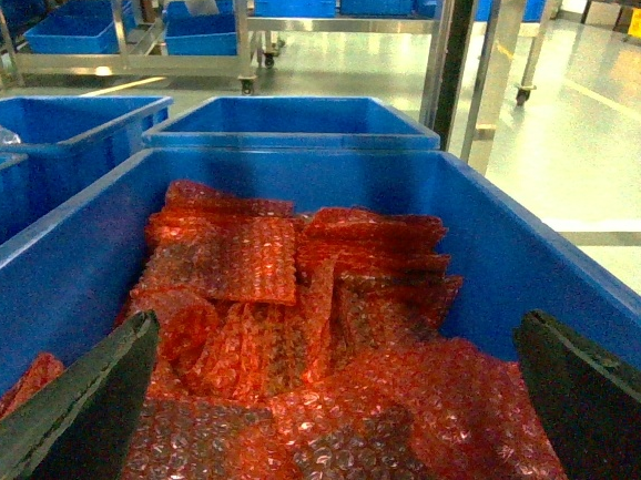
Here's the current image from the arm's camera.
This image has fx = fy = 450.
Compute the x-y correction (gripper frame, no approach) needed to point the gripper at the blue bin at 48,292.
You'd move 16.9 cm to the left and 10.9 cm down.
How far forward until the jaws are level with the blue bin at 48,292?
14.5 cm more.
